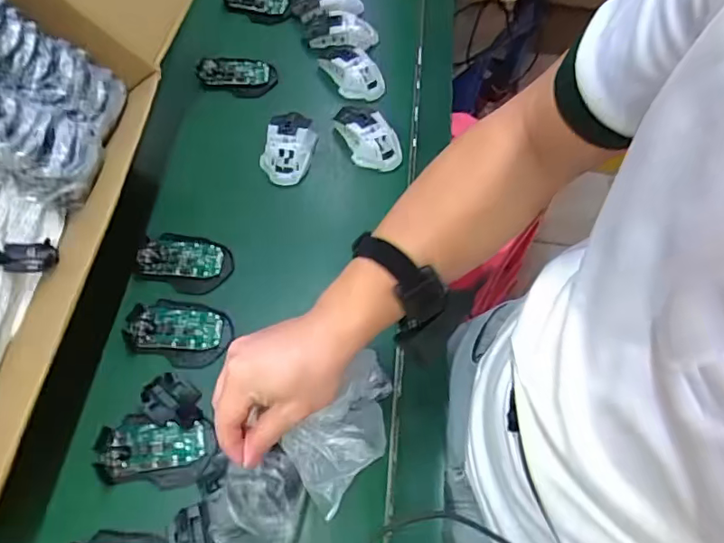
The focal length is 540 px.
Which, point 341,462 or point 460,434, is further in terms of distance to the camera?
point 460,434

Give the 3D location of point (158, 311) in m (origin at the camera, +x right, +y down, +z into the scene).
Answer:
(-0.230, 0.045, 0.597)

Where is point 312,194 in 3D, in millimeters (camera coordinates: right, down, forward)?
(-68, -103, 723)

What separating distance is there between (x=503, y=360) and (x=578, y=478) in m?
0.121

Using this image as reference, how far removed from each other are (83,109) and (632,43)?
0.513 metres

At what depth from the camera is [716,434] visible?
24.1 centimetres

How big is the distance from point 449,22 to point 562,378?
3.306ft

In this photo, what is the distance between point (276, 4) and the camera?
0.853 meters

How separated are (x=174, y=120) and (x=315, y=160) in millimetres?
207

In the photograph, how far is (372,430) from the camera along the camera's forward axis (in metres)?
0.442

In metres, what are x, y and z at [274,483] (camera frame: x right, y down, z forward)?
(-0.077, 0.184, 0.465)

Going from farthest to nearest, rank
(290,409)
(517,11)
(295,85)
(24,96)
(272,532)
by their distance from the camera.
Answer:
(517,11) > (295,85) > (24,96) > (272,532) > (290,409)

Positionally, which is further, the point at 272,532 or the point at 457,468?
the point at 457,468

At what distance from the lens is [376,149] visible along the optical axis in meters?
0.719

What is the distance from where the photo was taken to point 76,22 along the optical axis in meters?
0.556

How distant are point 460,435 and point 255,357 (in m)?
0.256

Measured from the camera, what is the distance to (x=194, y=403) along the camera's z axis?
0.551m

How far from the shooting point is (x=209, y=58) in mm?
772

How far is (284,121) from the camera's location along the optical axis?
715 mm

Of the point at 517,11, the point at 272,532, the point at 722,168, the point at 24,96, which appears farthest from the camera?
the point at 517,11

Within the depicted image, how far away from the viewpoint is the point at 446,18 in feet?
3.709

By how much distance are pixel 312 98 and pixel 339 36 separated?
12.2 cm
